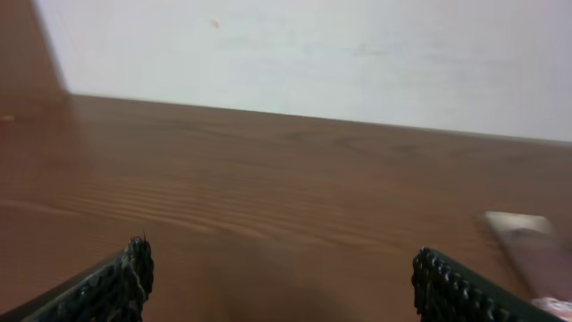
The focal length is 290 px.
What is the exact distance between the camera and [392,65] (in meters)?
0.540

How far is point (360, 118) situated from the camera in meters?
0.601

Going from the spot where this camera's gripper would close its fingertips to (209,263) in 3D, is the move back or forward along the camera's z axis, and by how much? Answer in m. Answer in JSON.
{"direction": "forward", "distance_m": 0.196}

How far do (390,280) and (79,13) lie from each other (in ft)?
2.375

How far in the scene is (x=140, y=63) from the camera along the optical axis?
61.1cm

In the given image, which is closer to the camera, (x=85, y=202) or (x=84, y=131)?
(x=85, y=202)

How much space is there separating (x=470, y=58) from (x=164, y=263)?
0.583 meters

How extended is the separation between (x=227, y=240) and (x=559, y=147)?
65.7 cm

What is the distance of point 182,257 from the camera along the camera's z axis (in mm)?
296

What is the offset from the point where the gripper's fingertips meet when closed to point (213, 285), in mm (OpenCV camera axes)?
(-69, 82, 175)

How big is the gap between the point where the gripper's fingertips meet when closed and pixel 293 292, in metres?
0.195

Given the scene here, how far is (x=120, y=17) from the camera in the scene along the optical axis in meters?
0.568

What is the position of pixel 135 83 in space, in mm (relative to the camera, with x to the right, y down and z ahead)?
(-337, -172, 636)

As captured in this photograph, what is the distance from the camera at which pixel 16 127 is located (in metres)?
0.510

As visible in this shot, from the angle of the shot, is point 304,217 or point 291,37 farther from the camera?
point 291,37

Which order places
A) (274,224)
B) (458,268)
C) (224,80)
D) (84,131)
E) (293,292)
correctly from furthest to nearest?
1. (224,80)
2. (84,131)
3. (274,224)
4. (293,292)
5. (458,268)

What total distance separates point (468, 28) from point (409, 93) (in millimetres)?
140

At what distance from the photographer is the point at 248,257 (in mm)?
300

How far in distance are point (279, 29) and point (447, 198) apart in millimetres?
402

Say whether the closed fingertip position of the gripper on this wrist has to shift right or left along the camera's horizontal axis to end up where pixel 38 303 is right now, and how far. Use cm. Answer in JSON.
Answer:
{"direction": "left", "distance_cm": 5.1}

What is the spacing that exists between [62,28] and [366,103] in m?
0.645

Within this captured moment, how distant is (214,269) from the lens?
28.5 cm

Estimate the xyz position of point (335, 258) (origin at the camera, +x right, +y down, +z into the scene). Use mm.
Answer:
(50, 102, 304)

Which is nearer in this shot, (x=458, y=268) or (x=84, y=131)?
(x=458, y=268)

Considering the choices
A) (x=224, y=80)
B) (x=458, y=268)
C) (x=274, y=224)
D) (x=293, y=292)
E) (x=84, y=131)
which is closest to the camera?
(x=458, y=268)

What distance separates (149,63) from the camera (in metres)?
0.608

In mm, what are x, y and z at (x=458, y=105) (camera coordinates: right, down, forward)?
(332, -110, 564)
